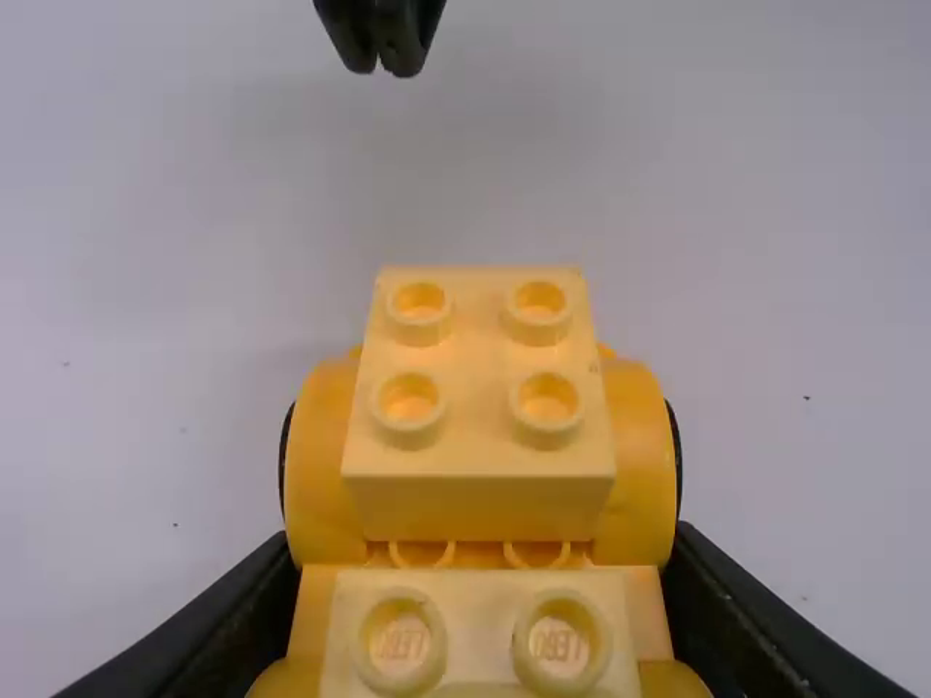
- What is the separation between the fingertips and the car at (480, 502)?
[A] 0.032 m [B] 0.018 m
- [A] 0.032 m
